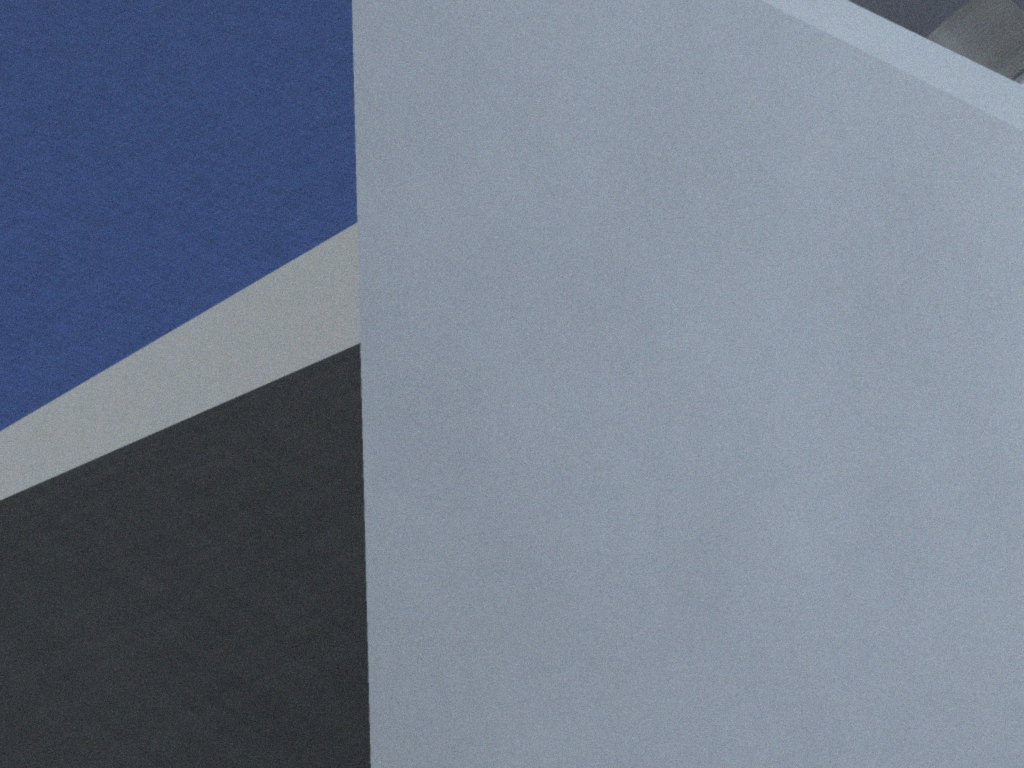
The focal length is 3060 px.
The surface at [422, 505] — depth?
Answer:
50.3 cm
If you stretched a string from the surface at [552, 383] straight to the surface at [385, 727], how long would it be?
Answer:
10.4 cm
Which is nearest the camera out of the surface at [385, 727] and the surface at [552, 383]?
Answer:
the surface at [552, 383]
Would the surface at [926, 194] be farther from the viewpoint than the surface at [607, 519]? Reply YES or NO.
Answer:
NO
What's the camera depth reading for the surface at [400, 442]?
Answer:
50.3 cm
